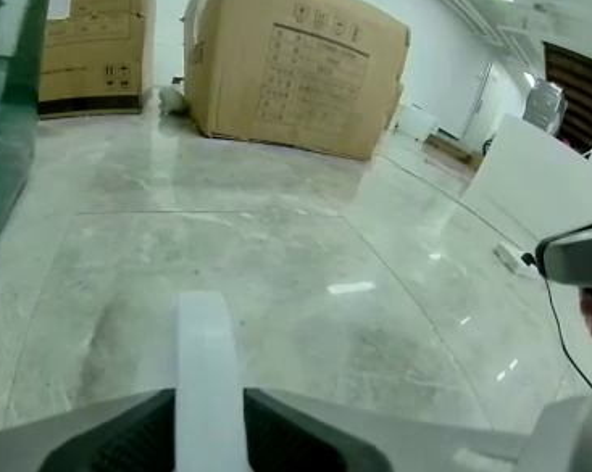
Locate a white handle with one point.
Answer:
(208, 405)

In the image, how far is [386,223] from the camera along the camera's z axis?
1.534 feet

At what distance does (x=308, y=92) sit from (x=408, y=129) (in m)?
4.195

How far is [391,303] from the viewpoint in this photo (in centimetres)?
27.9

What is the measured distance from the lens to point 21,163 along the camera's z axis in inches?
7.90

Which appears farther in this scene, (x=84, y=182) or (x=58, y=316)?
(x=84, y=182)

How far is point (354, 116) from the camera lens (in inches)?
29.03

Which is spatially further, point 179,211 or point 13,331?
point 179,211

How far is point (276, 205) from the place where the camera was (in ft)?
1.248

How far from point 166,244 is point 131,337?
0.385 feet

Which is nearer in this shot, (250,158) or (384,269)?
(384,269)

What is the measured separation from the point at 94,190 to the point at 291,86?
54.1cm

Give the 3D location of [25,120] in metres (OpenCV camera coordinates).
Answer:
(-0.362, -0.195, 0.201)

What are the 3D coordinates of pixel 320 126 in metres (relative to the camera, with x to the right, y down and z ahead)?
(0.080, -0.313, 0.715)

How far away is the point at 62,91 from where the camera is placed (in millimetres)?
557

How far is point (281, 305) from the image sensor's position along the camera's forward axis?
8.58 inches

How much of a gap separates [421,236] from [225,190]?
1.224 ft

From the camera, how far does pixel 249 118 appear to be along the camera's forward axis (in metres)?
0.621
